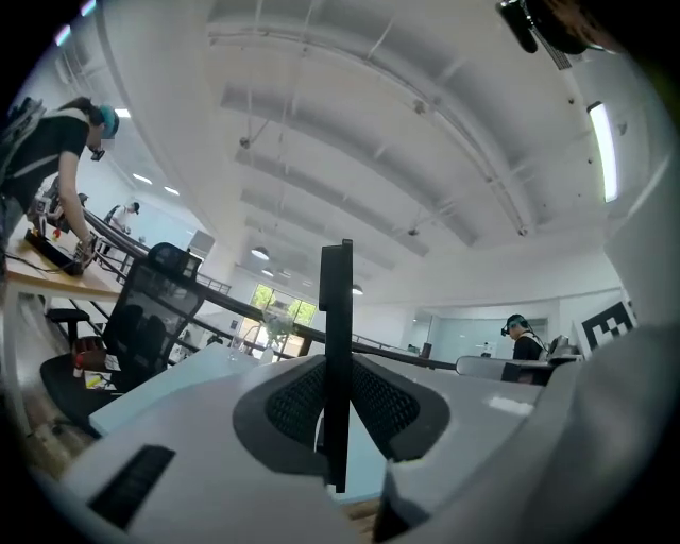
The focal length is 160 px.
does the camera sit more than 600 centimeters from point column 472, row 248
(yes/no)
No.

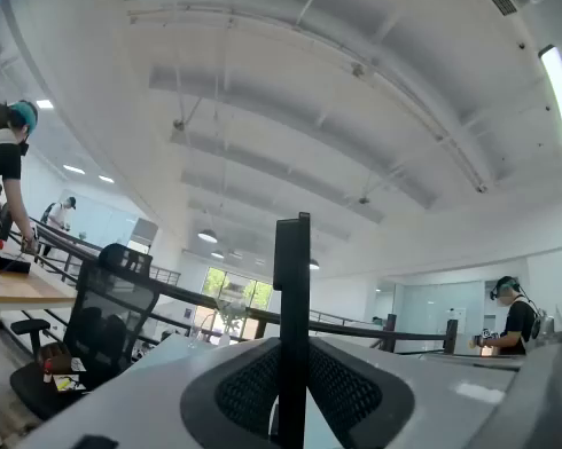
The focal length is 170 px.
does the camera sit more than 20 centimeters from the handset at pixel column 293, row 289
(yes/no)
No.

